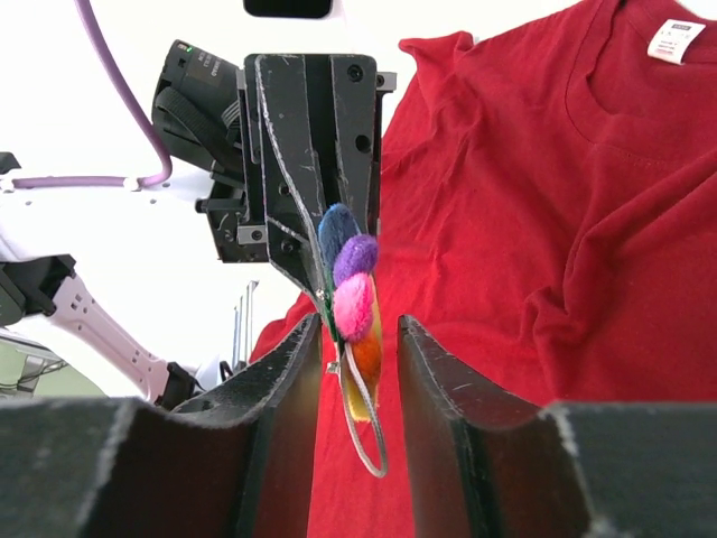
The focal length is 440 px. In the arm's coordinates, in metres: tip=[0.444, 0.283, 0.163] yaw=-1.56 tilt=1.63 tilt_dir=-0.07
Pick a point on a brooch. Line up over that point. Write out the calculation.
Brooch: pixel (353, 303)
Going straight down, the gripper lands at: (584, 427)
Gap right in the image ≈ 0.018 m, ignoring height (the point only appears left of the landing spot because of the viewpoint)
Gap up in the image ≈ -0.012 m, ignoring height (the point only appears above the landing spot because of the viewpoint)
Image right, in the arm's axes = (cos(yaw), sin(yaw)) = (cos(-1.56), sin(-1.56)) = (0.011, -1.000)
Image up, in the arm's axes = (-sin(yaw), cos(yaw)) = (1.000, 0.011)
Move = gap right × image right + gap up × image up = 0.018 × (0.011, -1.000) + (-0.012) × (1.000, 0.011) = (-0.012, -0.018) m
Target = tip + move = (0.444, 0.283) + (-0.012, -0.018) = (0.432, 0.265) m
Distance to move = √((-0.012)² + (-0.018)²) = 0.022 m
Lined up before moving (within 0.02 m)? 0.022 ≥ 0.02, so no
